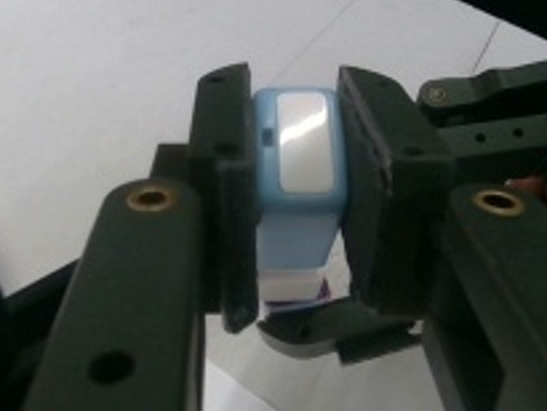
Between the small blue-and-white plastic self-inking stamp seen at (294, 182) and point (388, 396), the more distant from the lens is point (388, 396).
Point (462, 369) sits 0.080 metres from the camera.
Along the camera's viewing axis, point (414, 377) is 0.225 metres out.
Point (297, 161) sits 0.103 metres from the camera.
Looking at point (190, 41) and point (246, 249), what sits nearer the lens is point (246, 249).
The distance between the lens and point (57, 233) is 0.224 metres.
